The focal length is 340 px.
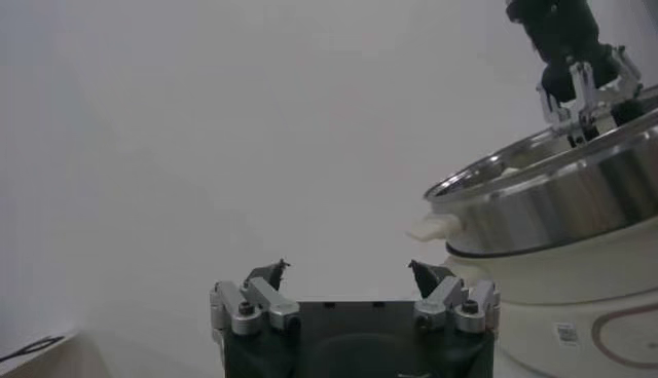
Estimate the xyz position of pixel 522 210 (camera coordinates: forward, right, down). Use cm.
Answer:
(27.5, 15.7, 1.6)

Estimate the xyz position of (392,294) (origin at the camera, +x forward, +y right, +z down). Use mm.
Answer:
(696, 127, 213)

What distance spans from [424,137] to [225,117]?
0.407 m

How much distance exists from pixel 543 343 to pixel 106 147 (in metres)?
0.675

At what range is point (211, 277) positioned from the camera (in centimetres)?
61.5

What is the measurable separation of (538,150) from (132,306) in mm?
689

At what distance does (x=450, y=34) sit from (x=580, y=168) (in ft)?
1.964

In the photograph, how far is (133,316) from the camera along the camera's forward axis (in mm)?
584

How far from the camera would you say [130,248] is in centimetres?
58.5

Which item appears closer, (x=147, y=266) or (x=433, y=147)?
(x=147, y=266)

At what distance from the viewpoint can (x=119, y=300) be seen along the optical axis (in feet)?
1.903

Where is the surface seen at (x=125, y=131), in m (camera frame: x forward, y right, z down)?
(0.587, -0.358, -0.102)

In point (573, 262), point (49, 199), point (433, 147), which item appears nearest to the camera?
point (573, 262)

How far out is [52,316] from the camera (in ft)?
1.828

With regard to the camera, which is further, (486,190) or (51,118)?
(51,118)

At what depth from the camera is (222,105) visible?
2.053ft

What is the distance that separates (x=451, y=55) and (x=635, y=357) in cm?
65.1

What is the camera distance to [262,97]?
2.112 feet

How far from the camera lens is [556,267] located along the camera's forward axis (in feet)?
0.880

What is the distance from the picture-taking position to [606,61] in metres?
0.278

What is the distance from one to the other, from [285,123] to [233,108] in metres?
0.099

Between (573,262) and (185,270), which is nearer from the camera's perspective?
(573,262)

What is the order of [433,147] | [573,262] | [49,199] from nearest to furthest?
[573,262], [49,199], [433,147]
